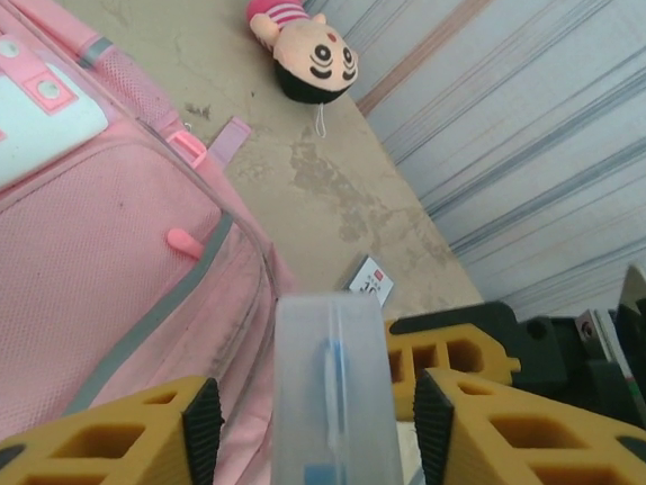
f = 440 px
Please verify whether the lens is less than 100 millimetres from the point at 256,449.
no
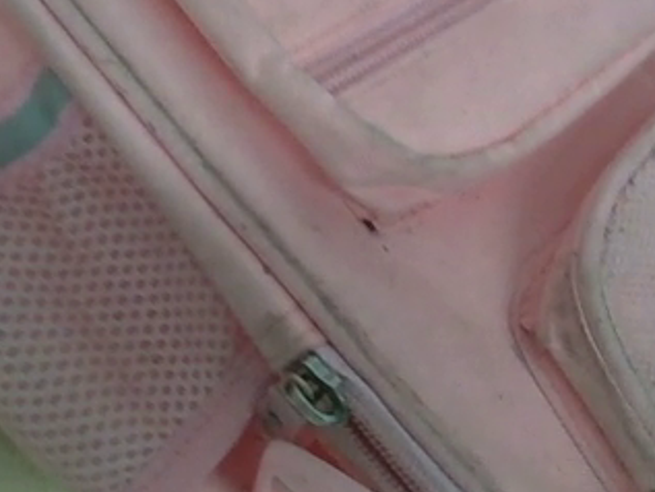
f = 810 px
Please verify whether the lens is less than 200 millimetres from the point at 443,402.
yes
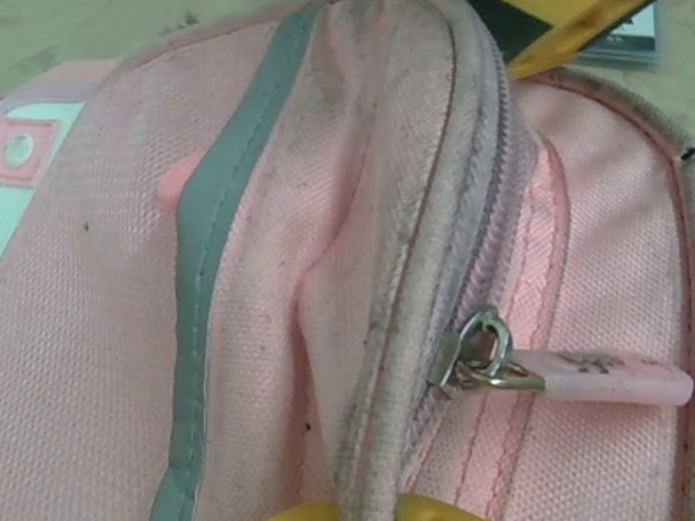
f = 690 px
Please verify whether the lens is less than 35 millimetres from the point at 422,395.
no
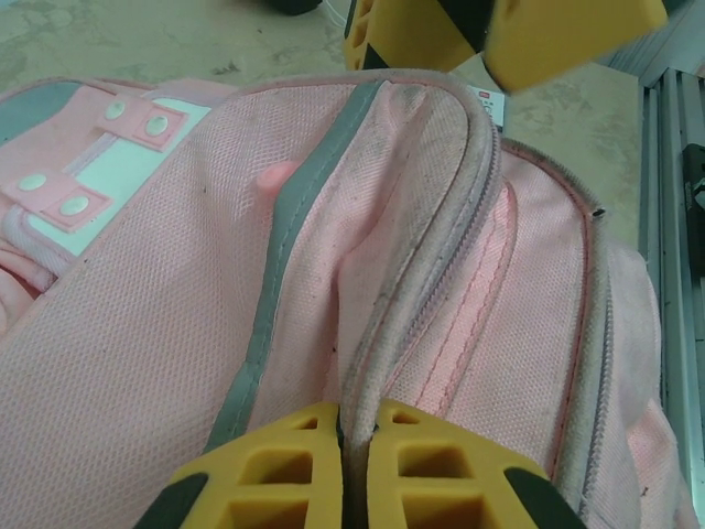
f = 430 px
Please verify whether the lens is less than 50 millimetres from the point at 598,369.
no
